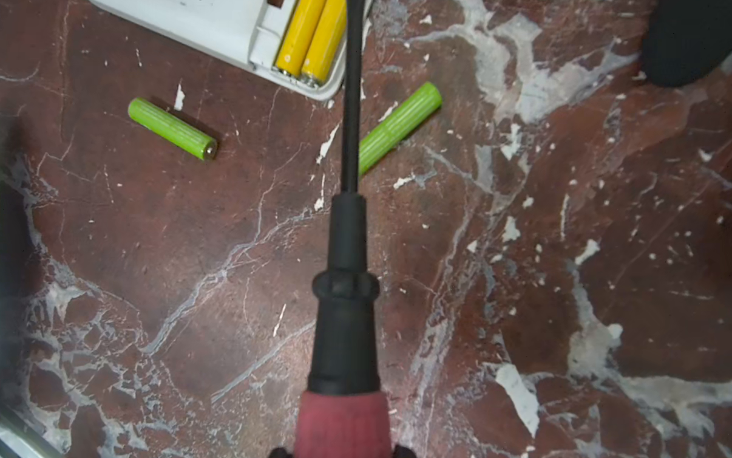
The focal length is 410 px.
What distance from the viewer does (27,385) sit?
0.665 ft

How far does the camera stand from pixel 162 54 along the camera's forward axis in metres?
0.187

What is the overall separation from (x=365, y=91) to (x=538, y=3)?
0.072m

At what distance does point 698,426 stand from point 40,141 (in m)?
0.310

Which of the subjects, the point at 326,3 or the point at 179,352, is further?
the point at 179,352

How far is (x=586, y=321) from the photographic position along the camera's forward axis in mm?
163

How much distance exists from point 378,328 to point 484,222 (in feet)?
0.195

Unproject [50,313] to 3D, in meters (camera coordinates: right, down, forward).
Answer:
(-0.163, 0.041, 0.199)

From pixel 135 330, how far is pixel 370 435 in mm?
163

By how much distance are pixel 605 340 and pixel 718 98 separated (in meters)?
0.090

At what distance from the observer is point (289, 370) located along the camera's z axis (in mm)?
181

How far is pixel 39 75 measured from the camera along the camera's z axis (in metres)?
0.198

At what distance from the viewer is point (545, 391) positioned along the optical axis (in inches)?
6.52

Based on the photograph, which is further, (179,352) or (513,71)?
(179,352)

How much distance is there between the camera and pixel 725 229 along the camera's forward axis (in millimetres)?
156

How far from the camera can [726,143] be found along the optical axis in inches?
6.11

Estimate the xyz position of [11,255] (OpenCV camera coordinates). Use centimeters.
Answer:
(-18.7, 1.3, 20.2)

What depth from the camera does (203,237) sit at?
0.186 m

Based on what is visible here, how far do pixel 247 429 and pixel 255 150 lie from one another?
119 millimetres

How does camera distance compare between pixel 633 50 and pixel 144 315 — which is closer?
pixel 633 50

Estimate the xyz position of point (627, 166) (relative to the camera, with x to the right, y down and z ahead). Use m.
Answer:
(0.096, -0.021, 0.160)
